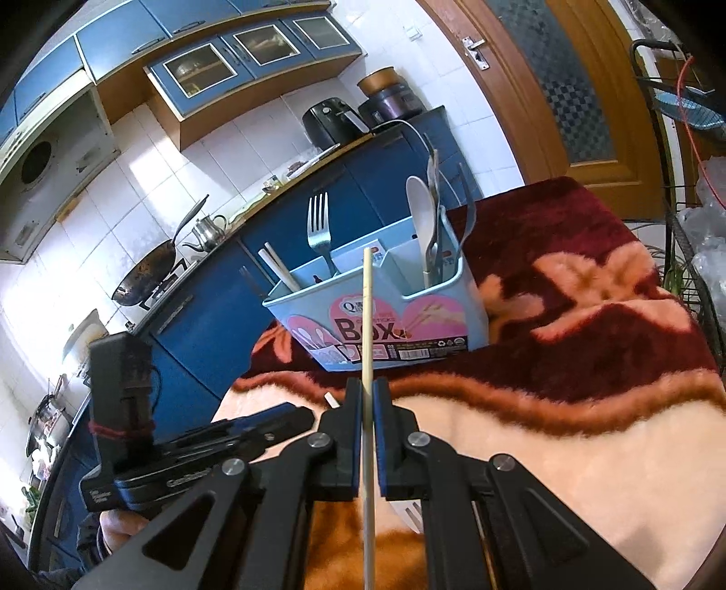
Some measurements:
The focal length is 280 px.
[INFO] measured depth of the surface at [324, 353]: 11 inches
[INFO] the surface at [577, 180] depth estimate: 35 inches
[INFO] the surface at [499, 189] or the surface at [517, 381] in front: the surface at [517, 381]
[INFO] 3D distance between the surface at [193, 192] and the surface at [223, 478]: 54 inches
[INFO] the surface at [193, 192] distance to camera: 40 inches
[INFO] the surface at [423, 215] compared to the surface at [223, 478], nearer: the surface at [223, 478]
[INFO] 3D dist the surface at [517, 381] to the surface at [499, 189]: 60 inches
[INFO] distance from the surface at [577, 180] to the surface at [324, 353]: 54 inches
